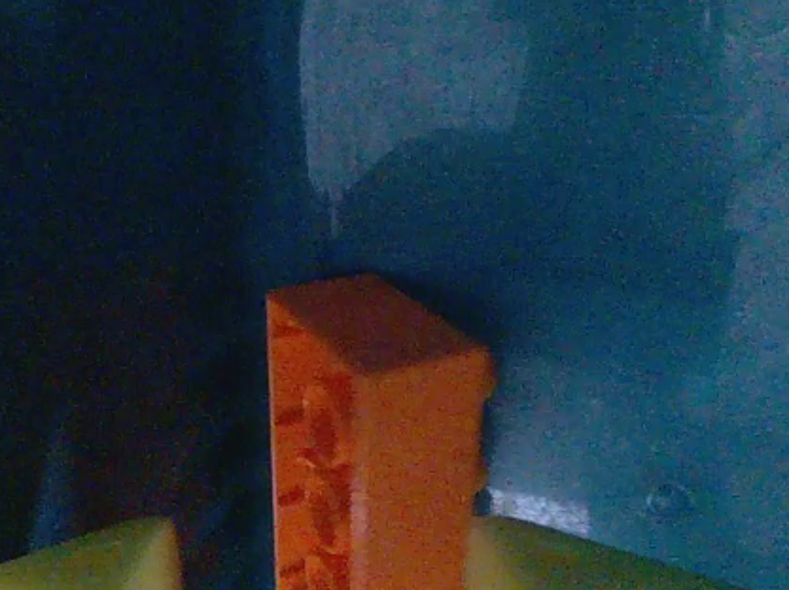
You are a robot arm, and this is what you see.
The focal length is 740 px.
Looking at the image, the orange lego at (381, 460) is positioned relative to the dark teal tray at (649, 156) in this vertical direction: down.
Compared with the dark teal tray at (649, 156), the orange lego at (381, 460) sits to the left in the photo.
